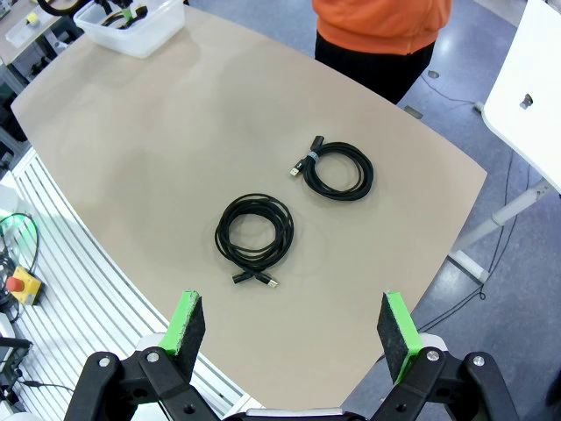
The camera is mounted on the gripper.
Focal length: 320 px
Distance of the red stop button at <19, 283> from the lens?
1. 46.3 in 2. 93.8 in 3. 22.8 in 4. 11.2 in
3.
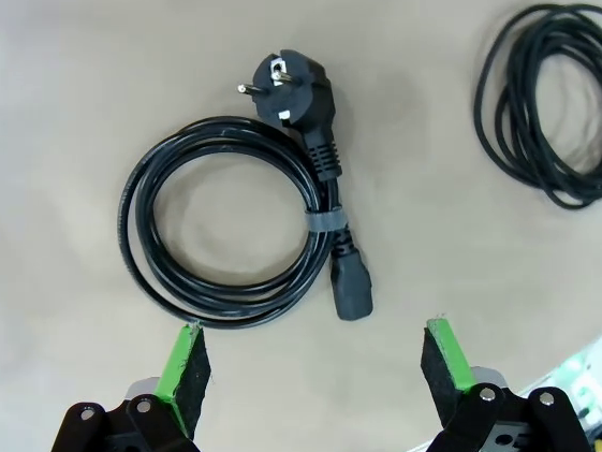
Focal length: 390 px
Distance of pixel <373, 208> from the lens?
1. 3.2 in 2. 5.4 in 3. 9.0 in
3.
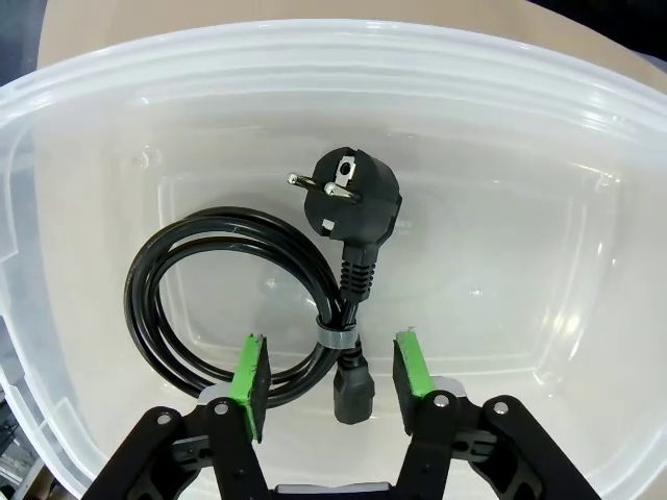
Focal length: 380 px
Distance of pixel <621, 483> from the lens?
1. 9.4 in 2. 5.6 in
2.
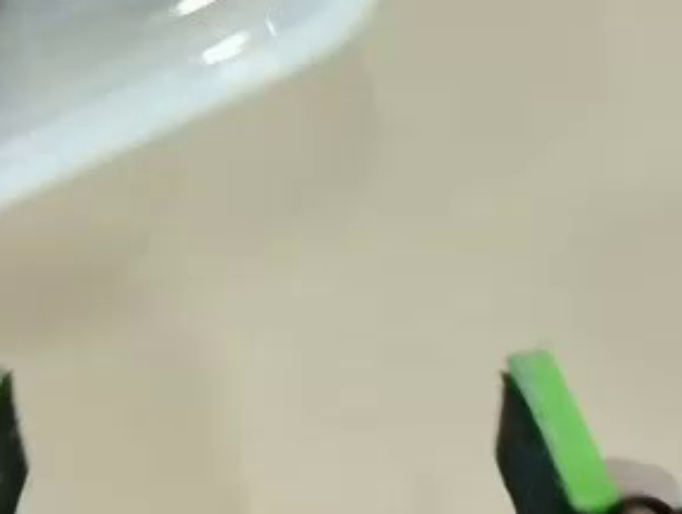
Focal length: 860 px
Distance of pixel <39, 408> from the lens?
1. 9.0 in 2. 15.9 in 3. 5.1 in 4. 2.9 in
2.
